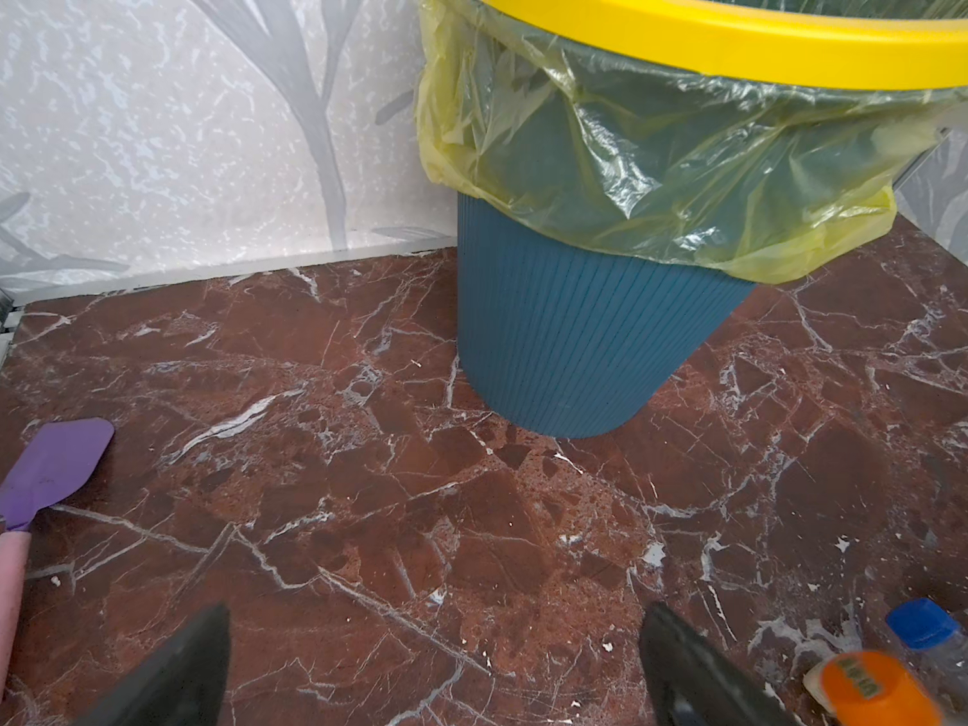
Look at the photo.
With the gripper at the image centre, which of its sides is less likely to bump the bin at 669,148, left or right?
left
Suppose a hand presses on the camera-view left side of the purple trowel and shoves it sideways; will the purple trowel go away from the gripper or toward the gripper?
toward the gripper
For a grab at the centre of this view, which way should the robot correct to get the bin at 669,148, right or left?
right
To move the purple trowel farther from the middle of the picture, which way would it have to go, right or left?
left
